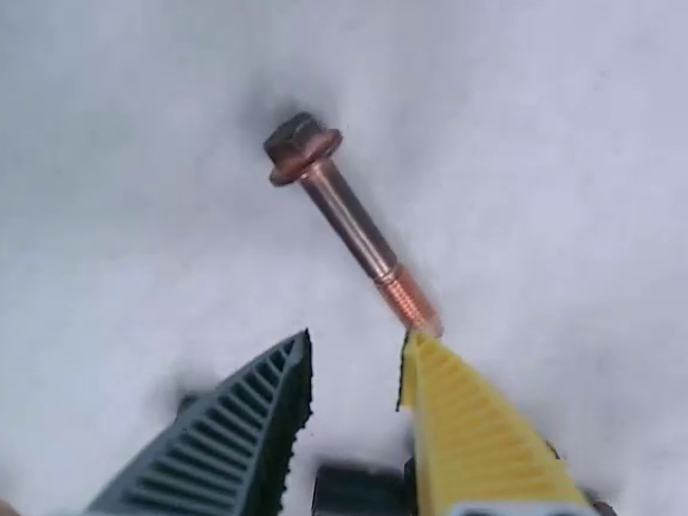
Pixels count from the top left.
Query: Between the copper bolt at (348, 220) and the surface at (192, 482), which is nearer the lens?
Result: The surface at (192, 482).
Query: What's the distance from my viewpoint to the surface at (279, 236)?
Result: 6.1 inches.
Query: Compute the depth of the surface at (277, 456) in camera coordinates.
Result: 3.9 inches.
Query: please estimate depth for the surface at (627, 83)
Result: 5.1 inches.
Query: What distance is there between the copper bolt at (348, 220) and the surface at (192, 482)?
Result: 3.1 inches.
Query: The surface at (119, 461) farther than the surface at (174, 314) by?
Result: 1.2 inches.
